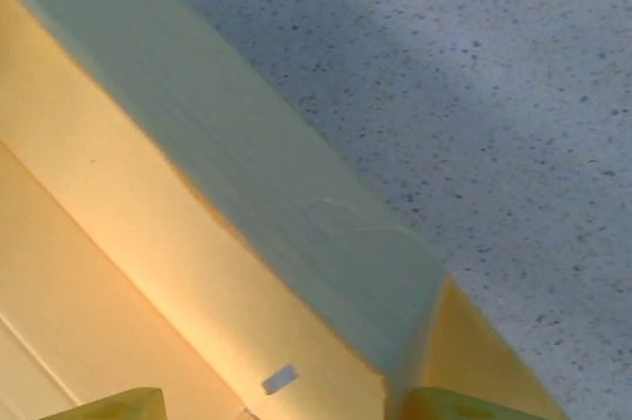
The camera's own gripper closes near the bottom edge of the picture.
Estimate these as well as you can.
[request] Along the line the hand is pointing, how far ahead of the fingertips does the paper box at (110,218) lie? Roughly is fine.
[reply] I'd say 3 inches.
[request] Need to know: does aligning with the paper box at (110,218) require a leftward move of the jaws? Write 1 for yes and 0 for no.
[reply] 1
